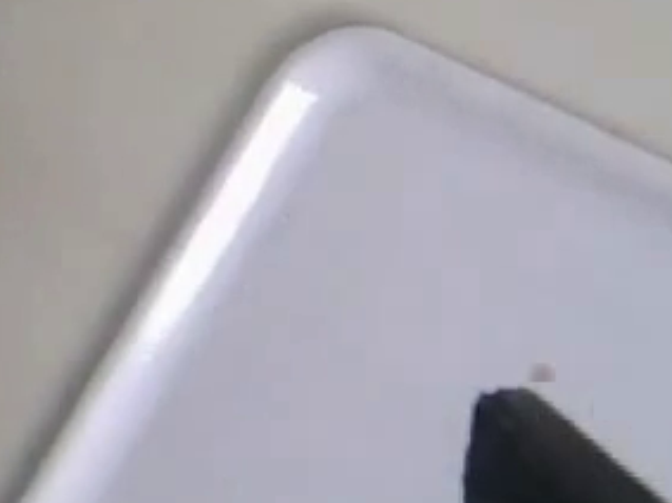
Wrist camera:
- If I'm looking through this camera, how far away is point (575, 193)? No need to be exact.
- 0.32m
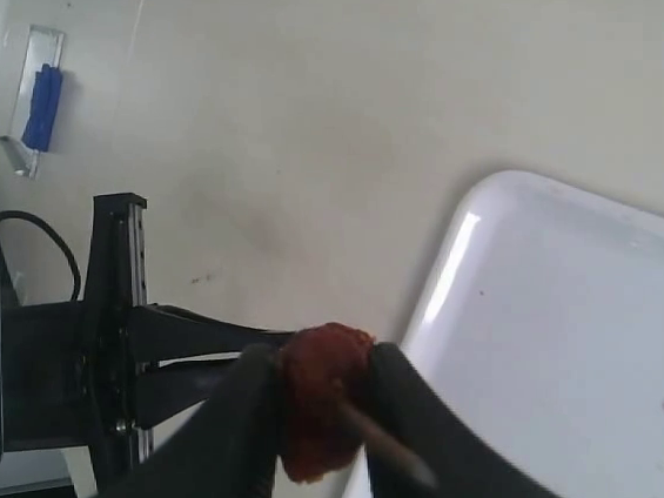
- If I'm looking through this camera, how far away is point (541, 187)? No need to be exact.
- 0.26m
